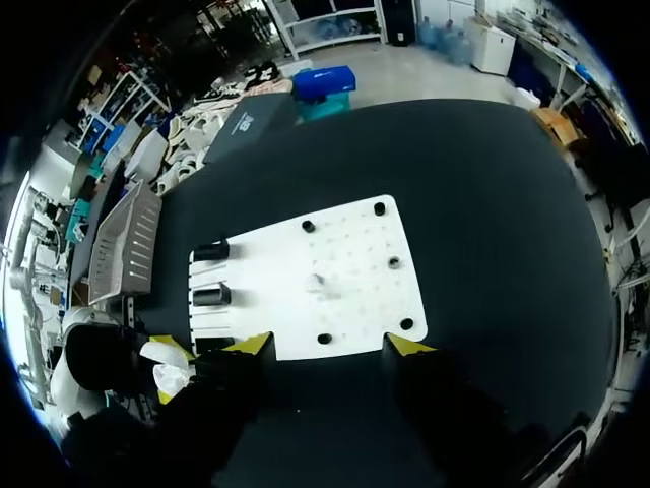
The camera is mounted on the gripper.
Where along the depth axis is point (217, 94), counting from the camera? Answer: Its depth is about 73.2 cm.
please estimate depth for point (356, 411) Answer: Point (356, 411) sits about 18.1 cm away.
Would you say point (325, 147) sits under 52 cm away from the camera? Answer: Yes
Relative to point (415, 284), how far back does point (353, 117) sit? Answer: 9.1 cm more distance.
